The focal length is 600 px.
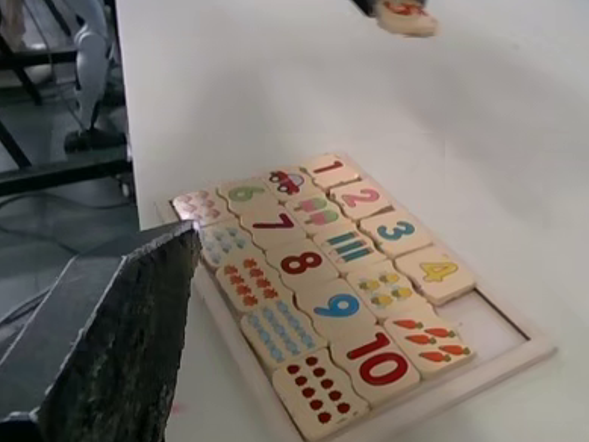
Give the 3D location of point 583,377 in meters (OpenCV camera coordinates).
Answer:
(0.124, 0.067, 0.241)

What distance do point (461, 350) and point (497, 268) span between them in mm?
66

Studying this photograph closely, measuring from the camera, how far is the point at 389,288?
0.934 ft

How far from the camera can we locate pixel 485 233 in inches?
12.69

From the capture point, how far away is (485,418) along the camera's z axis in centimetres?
22.9

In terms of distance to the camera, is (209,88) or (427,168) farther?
(209,88)

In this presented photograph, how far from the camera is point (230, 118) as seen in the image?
443mm

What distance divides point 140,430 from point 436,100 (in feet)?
1.391

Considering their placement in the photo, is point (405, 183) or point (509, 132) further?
point (509, 132)

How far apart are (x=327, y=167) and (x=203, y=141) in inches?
3.86

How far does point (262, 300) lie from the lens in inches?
11.13

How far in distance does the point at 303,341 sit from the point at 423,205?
0.129 metres

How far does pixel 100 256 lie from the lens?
0.256 ft

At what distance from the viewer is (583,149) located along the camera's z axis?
1.287ft

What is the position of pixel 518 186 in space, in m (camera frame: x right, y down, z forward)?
(0.142, -0.021, 0.358)

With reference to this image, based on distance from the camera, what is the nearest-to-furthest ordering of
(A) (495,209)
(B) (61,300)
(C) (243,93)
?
1. (B) (61,300)
2. (A) (495,209)
3. (C) (243,93)

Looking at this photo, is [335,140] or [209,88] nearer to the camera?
[335,140]

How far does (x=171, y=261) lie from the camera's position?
92 millimetres

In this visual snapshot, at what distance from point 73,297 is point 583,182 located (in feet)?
1.181

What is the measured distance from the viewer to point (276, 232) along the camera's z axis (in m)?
0.323

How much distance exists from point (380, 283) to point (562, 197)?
5.68 inches

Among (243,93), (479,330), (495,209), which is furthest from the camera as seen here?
(243,93)

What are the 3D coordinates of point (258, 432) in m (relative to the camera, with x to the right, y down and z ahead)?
(-0.014, 0.082, 0.231)
